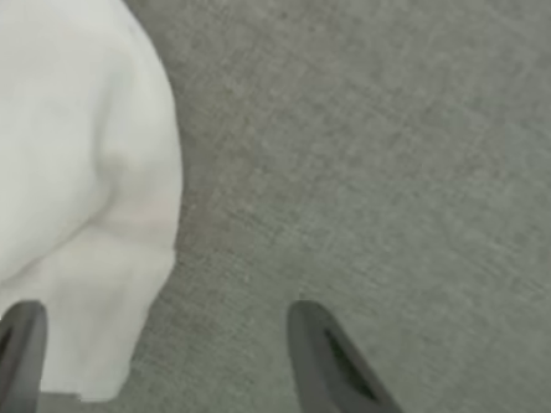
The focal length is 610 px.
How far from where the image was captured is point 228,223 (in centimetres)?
13.4

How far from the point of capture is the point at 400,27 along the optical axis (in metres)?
0.148

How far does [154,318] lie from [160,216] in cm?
2.3

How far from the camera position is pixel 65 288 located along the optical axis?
0.390 ft

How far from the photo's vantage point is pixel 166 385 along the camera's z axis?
0.130 metres

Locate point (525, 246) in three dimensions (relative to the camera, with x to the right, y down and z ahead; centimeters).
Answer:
(5.9, 1.0, 15.6)

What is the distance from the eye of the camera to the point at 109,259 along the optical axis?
12.1 centimetres

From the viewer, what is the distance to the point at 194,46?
0.436 feet

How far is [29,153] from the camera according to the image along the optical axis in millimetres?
111

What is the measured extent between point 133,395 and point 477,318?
3.29 inches

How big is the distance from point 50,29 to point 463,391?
0.125m

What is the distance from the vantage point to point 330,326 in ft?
0.321

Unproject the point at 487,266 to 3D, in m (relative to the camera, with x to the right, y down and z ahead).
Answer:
(0.049, 0.015, 0.153)

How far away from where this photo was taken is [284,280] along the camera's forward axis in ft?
0.452

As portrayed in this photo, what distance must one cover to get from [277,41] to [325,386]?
8.1 centimetres

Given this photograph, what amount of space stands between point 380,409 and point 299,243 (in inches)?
2.41

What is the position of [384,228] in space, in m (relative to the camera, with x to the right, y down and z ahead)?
(0.024, 0.005, 0.145)
